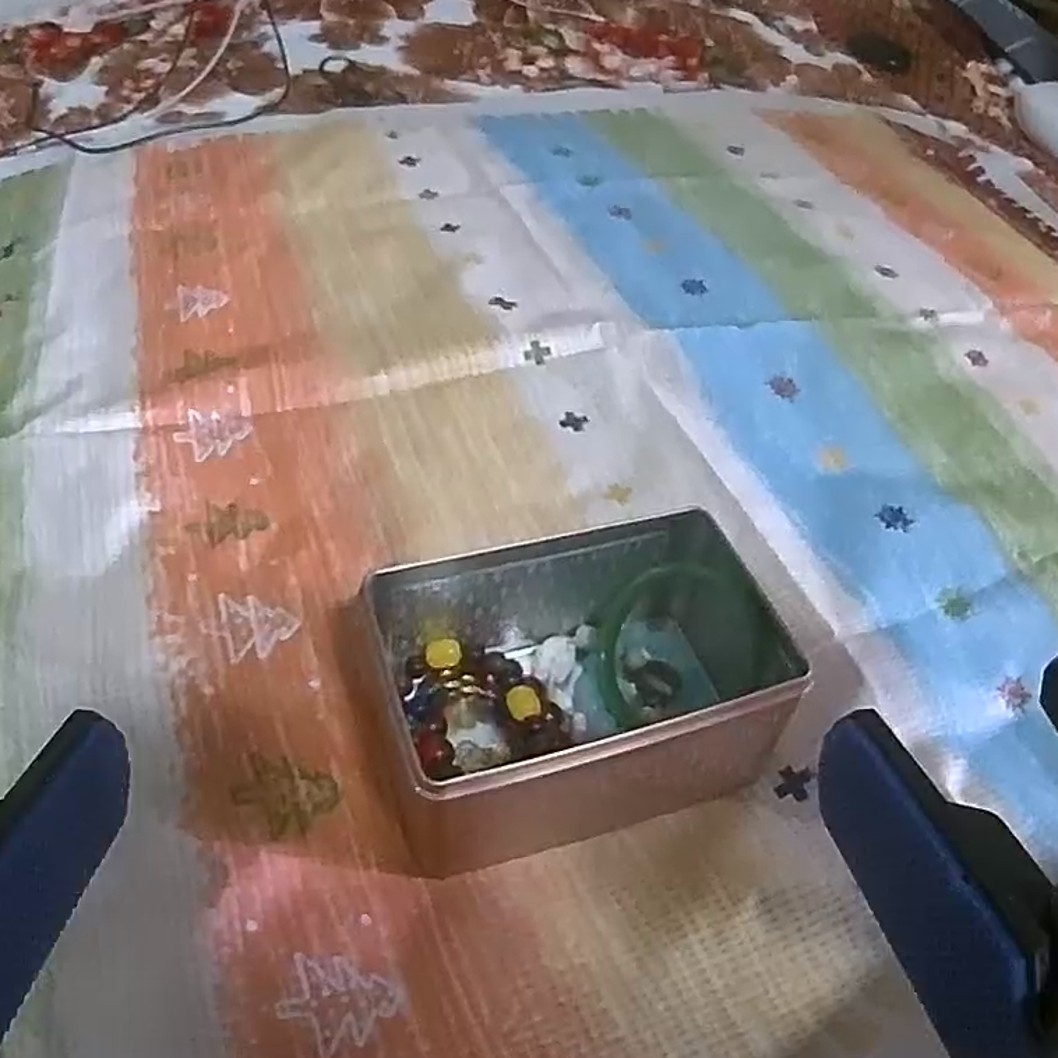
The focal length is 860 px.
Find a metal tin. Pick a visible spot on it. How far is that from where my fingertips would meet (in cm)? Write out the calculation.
Where the fingertips would meet: at (469, 707), depth ≈ 13.1 cm
Metal tin: at (475, 820), depth ≈ 25.6 cm
Forward = object depth - fingertip depth = 25.6 - 13.1 = 12.5 cm
Right of the fingertips ≈ 0.2 cm
Down from the fingertips ≈ 7.1 cm
Total distance = √(forward² + right² + down²) = √(12.5² + 0.2² + 7.1²) = 14.4 cm
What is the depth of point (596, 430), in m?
0.46
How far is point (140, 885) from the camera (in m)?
0.26
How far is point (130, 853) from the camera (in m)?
0.27
